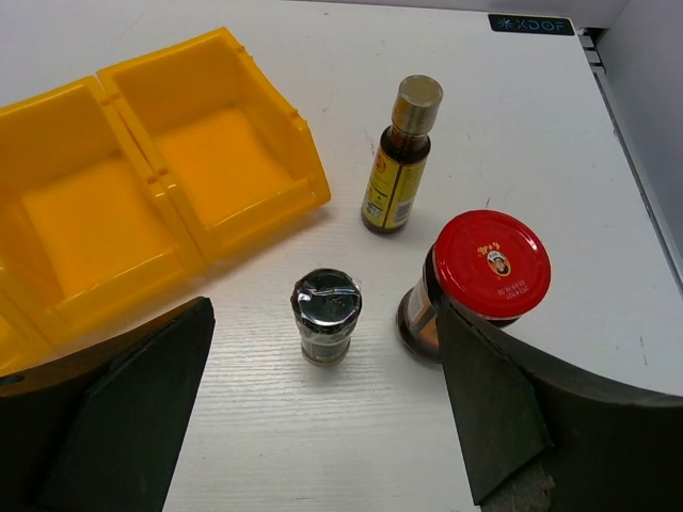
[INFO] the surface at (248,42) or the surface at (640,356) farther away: The surface at (248,42)
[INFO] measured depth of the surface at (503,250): 9.2 inches
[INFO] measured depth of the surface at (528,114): 18.2 inches
